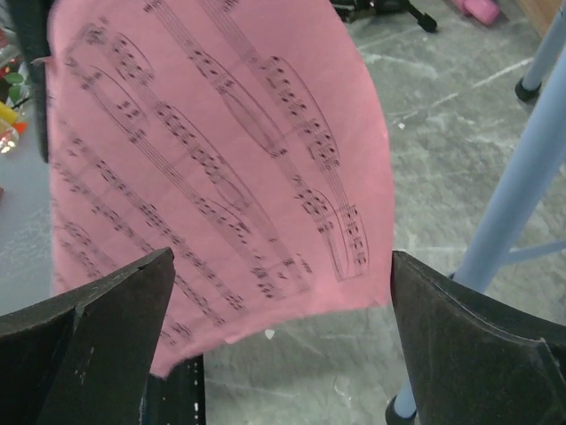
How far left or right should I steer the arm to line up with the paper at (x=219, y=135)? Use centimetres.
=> From here, 3.1 centimetres left.
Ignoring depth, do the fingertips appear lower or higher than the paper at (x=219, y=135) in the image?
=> The fingertips are lower in the image.
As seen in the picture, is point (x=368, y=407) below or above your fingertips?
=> Point (x=368, y=407) appears below the fingertips in the picture.
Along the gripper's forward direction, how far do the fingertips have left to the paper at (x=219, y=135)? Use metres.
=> 0.071 metres along the approach axis.
